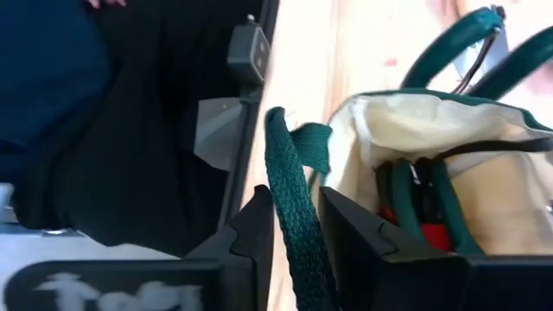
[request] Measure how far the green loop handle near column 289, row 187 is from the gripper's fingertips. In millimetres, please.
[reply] Approximately 14 mm.
